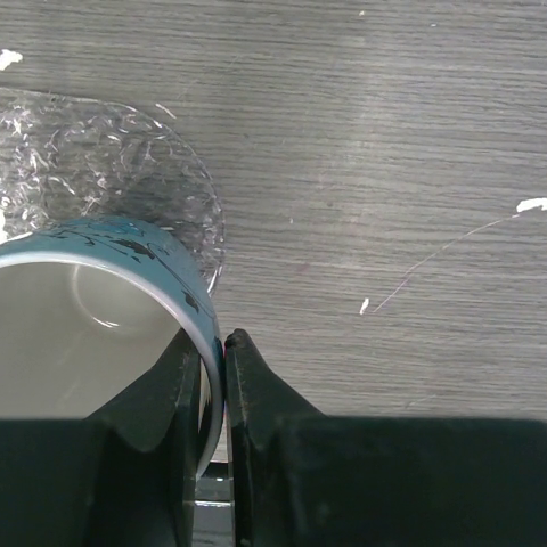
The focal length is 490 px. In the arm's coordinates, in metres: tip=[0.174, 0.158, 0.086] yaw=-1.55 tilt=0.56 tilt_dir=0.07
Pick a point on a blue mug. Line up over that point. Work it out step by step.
Blue mug: at (54, 319)
Where the gripper would land: (218, 265)
Offset right in the image ≈ -0.064 m
Offset up in the image ≈ -0.012 m
Image right, in the arm's axes = (cos(yaw), sin(yaw)) = (cos(-1.55), sin(-1.55)) = (0.021, -1.000)
Image up, in the arm's axes = (-sin(yaw), cos(yaw)) = (1.000, 0.021)
Move = offset right * image right + offset up * image up = -0.064 * (0.021, -1.000) + (-0.012) * (1.000, 0.021) = (-0.013, 0.064) m
Target = tip + move = (0.174, 0.158) + (-0.013, 0.064) = (0.161, 0.222) m
Distance to move = sqrt((-0.013)^2 + 0.064^2) = 0.065 m
Lined up before the move (within 0.02 m)? 0.065 >= 0.02, so no
